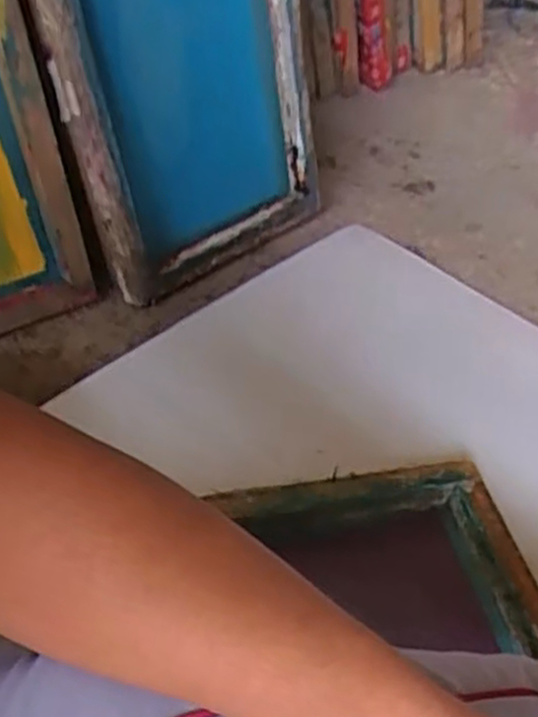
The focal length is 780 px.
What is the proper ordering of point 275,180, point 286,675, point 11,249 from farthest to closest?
point 275,180 → point 11,249 → point 286,675

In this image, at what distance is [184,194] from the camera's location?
105.4 cm

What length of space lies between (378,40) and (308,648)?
1211 millimetres

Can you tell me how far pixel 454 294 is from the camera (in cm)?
101.6

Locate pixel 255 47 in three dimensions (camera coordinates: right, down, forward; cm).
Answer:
(-1.5, -36.8, 103.4)

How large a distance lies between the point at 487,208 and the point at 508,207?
0.03m

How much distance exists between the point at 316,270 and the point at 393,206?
0.753ft

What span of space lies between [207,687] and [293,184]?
0.94 metres

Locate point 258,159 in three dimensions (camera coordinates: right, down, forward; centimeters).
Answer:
(-1.3, -25.7, 110.4)

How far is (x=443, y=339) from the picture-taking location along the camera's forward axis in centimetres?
94.7

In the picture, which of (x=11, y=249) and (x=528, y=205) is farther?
(x=528, y=205)

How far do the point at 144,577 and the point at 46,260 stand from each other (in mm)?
772

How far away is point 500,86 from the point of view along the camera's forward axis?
4.836ft

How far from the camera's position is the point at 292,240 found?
114.8 cm

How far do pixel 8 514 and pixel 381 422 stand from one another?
2.011 ft

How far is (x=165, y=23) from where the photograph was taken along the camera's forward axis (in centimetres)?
94.9

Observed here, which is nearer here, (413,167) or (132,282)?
(132,282)

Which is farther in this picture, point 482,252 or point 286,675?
point 482,252

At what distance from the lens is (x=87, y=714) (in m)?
0.30

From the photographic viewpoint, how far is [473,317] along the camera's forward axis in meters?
0.98

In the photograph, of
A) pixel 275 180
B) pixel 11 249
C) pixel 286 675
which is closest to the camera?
pixel 286 675

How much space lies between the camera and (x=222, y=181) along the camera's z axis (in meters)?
1.09

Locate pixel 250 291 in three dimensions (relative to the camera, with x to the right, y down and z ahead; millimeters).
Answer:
(-23, -82, 1031)
